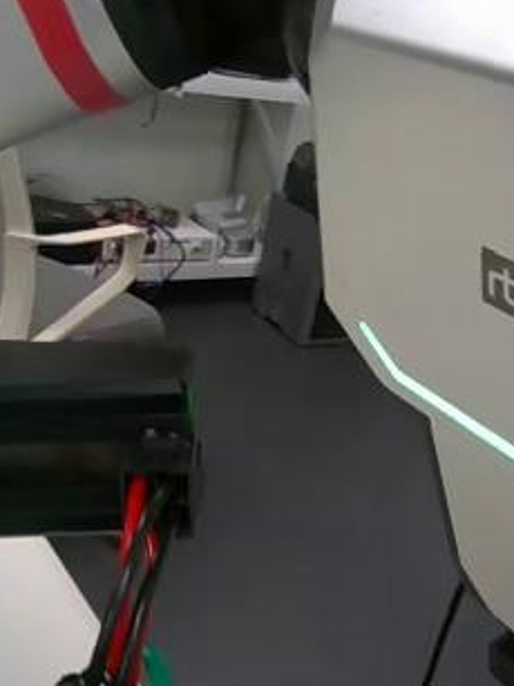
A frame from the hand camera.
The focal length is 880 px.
Checking: how far is point column 490, row 584 from my camera right now in m? Leave out the unit. Answer: 0.30
What's the camera depth reading for point column 302, row 403 in m? Leave out the unit. Answer: 3.07
quick q: point column 94, row 162 farther from cam than point column 229, row 410? Return a boolean. Answer: true
Camera distance of point column 320, row 16 in m? Leave out the unit. Answer: 0.24
Estimate the distance that separates point column 490, row 584 and point column 320, row 16. Report lengths in m. Leave out the unit. Answer: 0.19
Which is further off, point column 497, row 235 or point column 419, row 626? Answer: point column 419, row 626
Not the pixel distance, the real one: how far is point column 229, row 410 from point column 419, row 626 in m? Leave out the unit. Answer: 1.10
